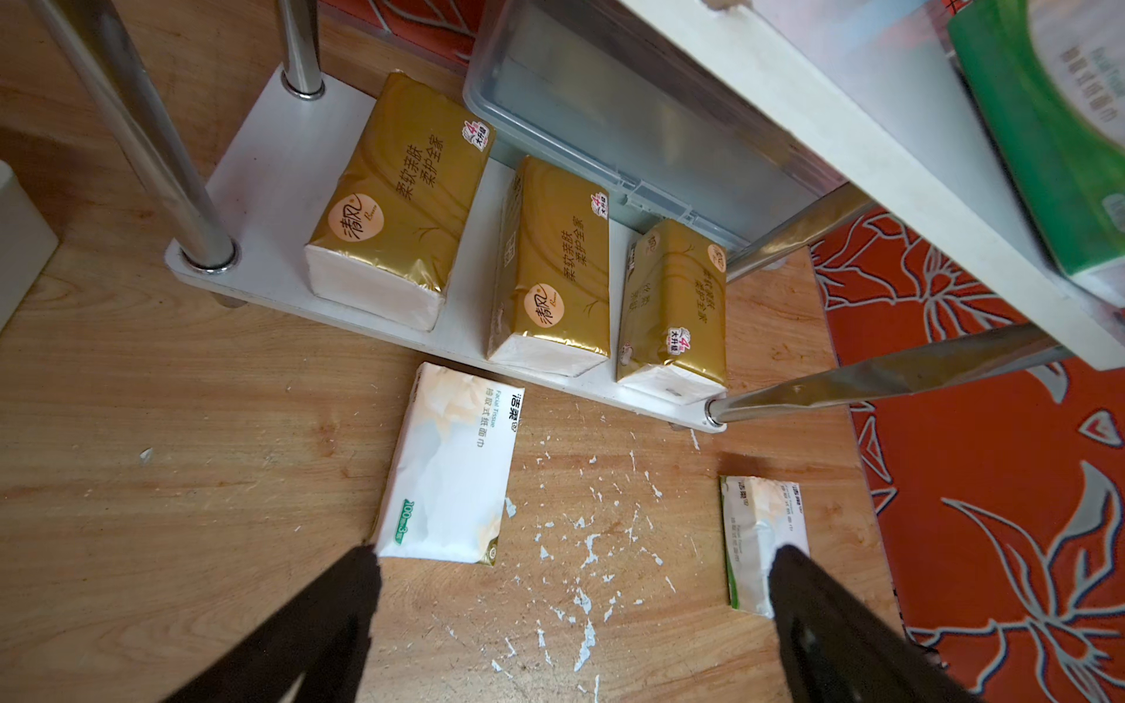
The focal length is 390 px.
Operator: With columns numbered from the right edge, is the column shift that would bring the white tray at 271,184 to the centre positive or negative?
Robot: negative
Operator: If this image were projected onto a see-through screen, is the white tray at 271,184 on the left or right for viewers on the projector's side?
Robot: left
